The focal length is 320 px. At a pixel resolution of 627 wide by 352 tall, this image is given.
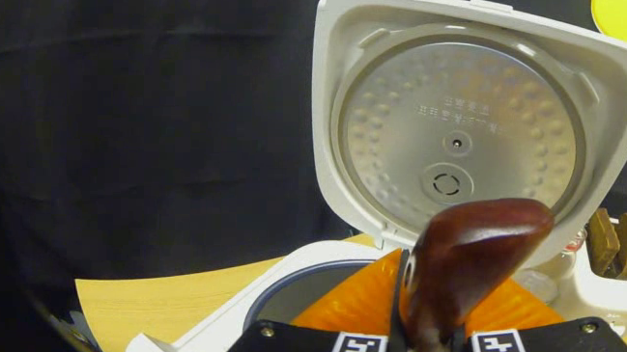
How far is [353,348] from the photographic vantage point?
0.076m

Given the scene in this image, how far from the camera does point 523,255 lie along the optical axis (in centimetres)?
5.9

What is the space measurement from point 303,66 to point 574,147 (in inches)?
28.82

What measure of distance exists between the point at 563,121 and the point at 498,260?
0.466ft

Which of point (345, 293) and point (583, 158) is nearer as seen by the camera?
point (345, 293)

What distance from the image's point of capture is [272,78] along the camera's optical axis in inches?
33.04

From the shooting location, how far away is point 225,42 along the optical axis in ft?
2.905

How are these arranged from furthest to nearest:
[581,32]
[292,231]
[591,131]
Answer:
1. [292,231]
2. [591,131]
3. [581,32]

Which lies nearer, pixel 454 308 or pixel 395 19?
pixel 454 308

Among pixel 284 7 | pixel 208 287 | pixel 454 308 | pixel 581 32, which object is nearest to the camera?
pixel 454 308

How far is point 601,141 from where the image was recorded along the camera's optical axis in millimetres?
129

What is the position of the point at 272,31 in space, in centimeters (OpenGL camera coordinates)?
(-14.4, 45.1, -80.9)

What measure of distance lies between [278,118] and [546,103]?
76.6 cm

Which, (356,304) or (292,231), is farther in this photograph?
(292,231)

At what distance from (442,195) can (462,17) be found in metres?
0.143

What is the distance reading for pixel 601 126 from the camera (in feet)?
0.409

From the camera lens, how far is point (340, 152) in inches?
9.58

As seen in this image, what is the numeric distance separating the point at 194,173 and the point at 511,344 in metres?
1.064

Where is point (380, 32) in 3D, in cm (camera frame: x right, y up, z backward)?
(3.8, 10.3, -17.6)

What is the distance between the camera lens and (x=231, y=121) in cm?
96.7

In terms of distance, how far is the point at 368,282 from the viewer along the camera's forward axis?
0.119 metres

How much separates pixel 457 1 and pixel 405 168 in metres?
0.138

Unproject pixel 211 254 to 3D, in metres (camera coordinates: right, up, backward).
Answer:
(-0.416, -0.347, -1.142)
